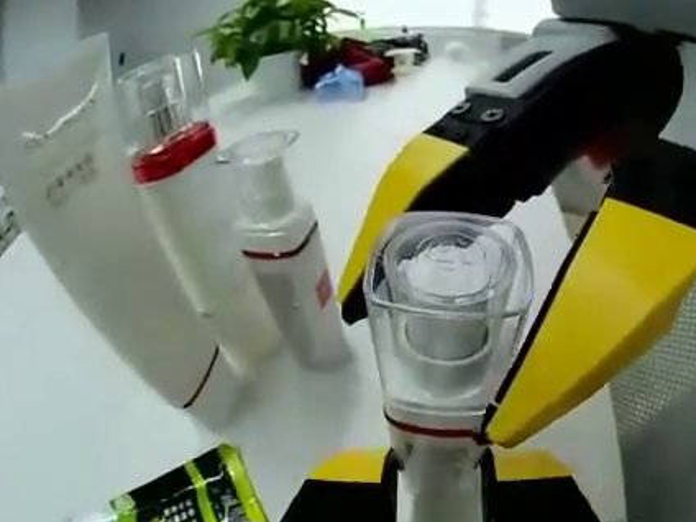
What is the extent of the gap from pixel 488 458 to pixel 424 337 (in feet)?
0.201

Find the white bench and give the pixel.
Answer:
(17,437)

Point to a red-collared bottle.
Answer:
(181, 207)

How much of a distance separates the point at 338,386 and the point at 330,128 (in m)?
0.454

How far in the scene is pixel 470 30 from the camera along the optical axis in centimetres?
165.4

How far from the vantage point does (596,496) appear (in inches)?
3.87

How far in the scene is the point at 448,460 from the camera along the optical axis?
0.084 metres

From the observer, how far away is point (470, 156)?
0.254 ft

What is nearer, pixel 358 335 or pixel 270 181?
pixel 270 181

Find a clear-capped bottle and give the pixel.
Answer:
(444, 388)

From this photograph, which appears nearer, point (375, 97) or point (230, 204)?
point (230, 204)

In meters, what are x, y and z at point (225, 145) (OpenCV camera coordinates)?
(-0.225, -0.206, 0.571)

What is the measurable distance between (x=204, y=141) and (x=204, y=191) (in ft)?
0.070

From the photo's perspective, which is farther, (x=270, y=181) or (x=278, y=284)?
(x=278, y=284)

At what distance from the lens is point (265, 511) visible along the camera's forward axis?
126mm

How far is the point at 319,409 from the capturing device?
0.546 feet

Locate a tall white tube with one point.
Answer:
[91,207]

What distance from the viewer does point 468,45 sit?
65.52 inches

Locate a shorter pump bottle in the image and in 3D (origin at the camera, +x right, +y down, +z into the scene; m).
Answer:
(288, 265), at (-0.023, 0.001, 0.134)

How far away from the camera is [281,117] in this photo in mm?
665

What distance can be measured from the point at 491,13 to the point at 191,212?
7.315ft

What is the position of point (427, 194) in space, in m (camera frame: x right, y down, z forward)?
(0.018, -0.016, 0.080)
